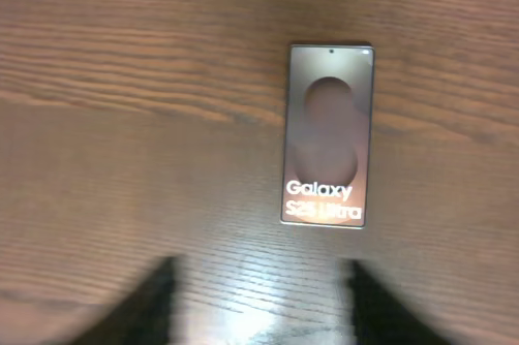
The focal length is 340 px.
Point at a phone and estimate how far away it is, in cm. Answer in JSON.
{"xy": [332, 69], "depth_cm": 30.5}
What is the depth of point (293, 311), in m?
0.317
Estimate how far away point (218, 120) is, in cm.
32.2
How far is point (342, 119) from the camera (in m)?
0.305
